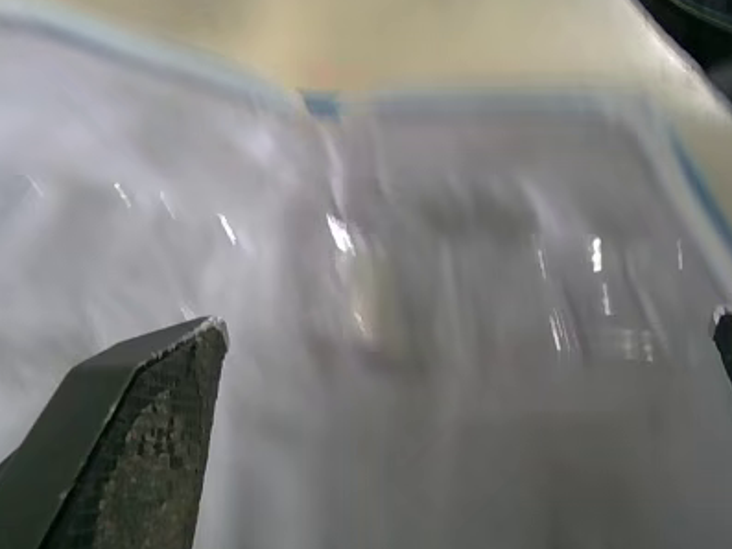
Can you measure pixel (489, 139) to pixel (391, 161)? [meters] Answer: 0.026 m.
Next, the distance between pixel (566, 186) and pixel (603, 118). [meters] Answer: 0.035 m.
Pixel (566, 186) is how far from the camera? [meters] Answer: 0.158 m.
Distance between pixel (72, 304) and pixel (222, 354) please
[meters] Answer: 0.035 m.
Less than 0.4 m from the camera: is that where pixel (603, 118) is? Answer: Yep.
